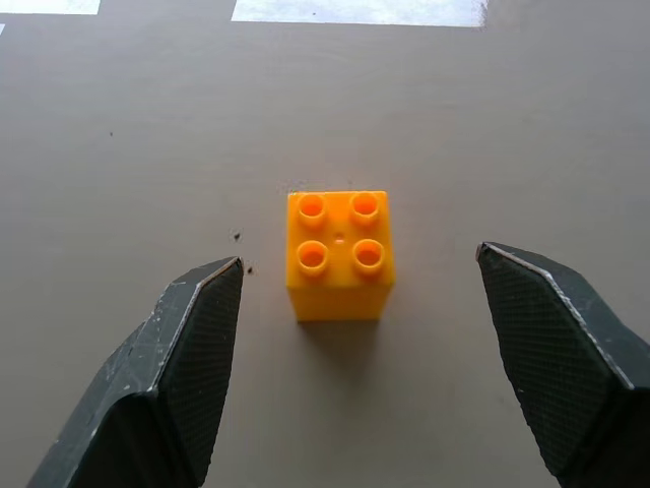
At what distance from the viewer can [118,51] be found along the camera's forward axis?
0.196m

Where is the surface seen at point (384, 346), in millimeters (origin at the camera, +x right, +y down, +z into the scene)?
(20, 34, 134)

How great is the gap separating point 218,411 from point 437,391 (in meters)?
0.075

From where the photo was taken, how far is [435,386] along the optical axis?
12.7 cm

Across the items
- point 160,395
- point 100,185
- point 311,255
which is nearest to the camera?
point 160,395

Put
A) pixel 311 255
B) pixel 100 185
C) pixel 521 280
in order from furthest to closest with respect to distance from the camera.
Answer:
pixel 100 185 → pixel 311 255 → pixel 521 280

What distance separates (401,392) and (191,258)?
0.087m

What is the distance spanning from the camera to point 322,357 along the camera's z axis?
134 mm

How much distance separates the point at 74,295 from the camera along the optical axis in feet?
0.465

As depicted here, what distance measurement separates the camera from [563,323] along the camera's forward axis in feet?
0.220

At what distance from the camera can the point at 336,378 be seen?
0.130 metres

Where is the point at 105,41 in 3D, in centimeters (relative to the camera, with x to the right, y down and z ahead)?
(-11.1, -10.3, 20.0)

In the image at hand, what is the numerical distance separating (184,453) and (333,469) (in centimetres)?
6.9

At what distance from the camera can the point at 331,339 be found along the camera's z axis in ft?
0.447

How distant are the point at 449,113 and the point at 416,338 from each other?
0.341 feet

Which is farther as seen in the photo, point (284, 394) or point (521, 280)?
point (284, 394)

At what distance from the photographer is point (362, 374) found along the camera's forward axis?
131 millimetres

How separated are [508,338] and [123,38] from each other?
22.1cm

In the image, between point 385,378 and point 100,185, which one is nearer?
point 385,378

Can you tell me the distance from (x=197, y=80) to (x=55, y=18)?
0.302 ft

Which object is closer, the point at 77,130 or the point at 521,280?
the point at 521,280

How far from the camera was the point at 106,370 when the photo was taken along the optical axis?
6.2 centimetres

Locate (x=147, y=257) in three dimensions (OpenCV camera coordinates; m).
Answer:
(-0.066, 0.004, 0.148)
